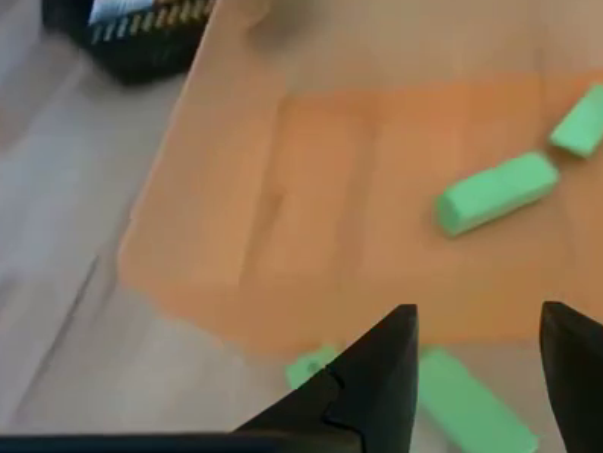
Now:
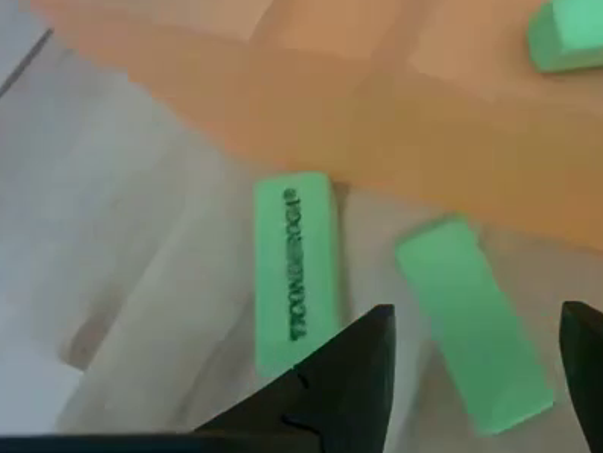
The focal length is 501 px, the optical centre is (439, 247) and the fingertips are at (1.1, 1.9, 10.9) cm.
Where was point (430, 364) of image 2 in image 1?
out of view
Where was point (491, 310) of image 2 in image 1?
[476, 395]
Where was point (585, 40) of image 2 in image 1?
[474, 209]
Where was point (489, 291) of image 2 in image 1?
[471, 384]
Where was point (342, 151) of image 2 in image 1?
[332, 328]
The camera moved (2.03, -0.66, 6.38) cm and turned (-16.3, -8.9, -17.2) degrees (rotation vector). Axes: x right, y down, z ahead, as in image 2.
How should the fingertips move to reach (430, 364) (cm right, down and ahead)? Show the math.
Same point in image 1: out of view, so can't triangulate
Depth: about 13.3 cm
Right of the camera = (x - centre x) * depth / focal length = (430 - 439) * 13.3 / 501 = -0.2 cm
Down from the camera = (y - centre y) * depth / focal length = (364 - 247) * 13.3 / 501 = 3.1 cm
Offset = (right, down, depth) - fingertips = (-0.2, 3.1, 13.3) - (1.1, 1.9, 10.9) = (-1.3, 1.2, 2.4) cm
Would closing now pinch that exact spot? no
